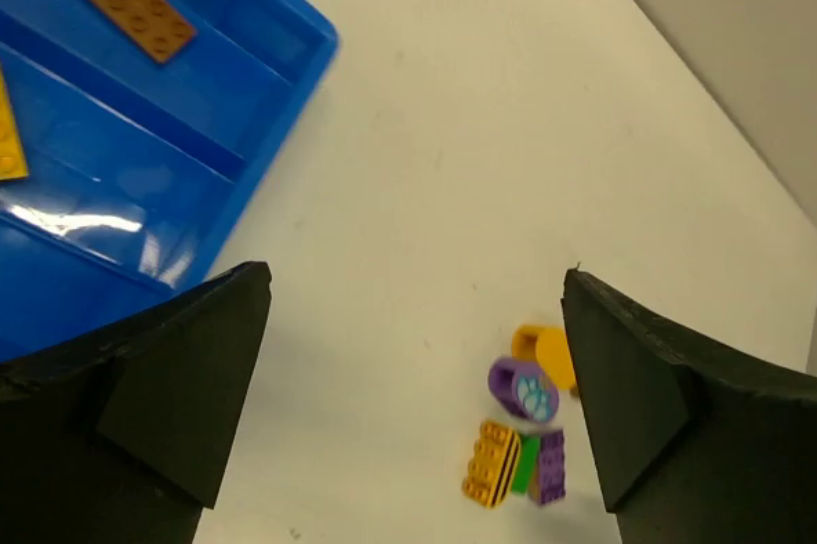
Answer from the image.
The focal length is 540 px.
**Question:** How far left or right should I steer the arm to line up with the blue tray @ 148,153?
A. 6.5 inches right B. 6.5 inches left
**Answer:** B

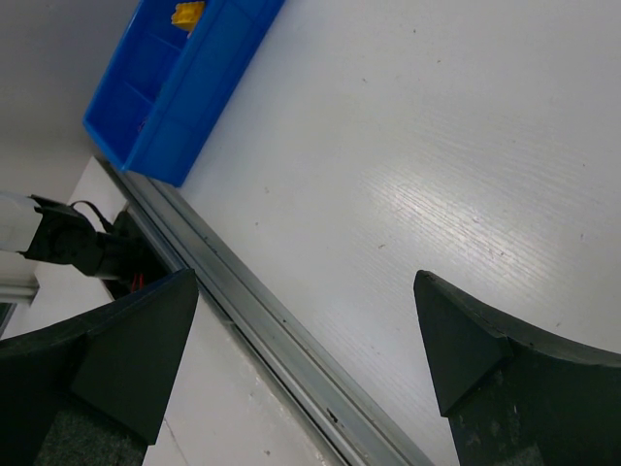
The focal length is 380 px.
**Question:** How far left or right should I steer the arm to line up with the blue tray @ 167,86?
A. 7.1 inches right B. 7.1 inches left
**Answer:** B

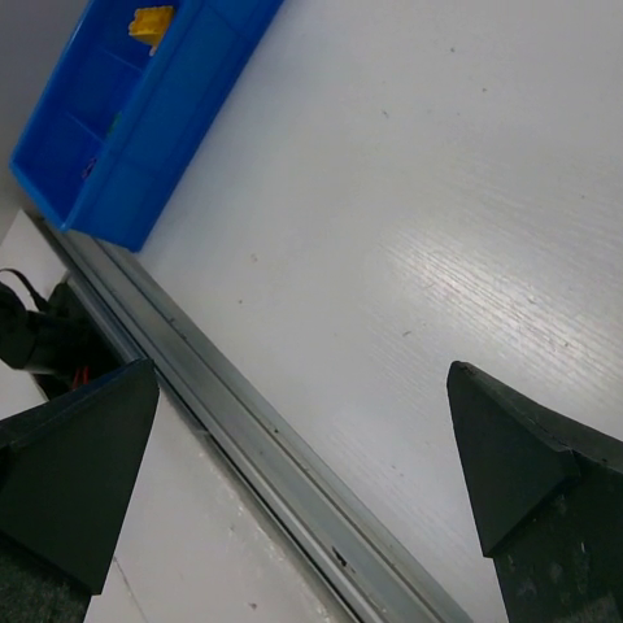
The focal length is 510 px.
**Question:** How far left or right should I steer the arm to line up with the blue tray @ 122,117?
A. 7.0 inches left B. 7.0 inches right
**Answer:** A

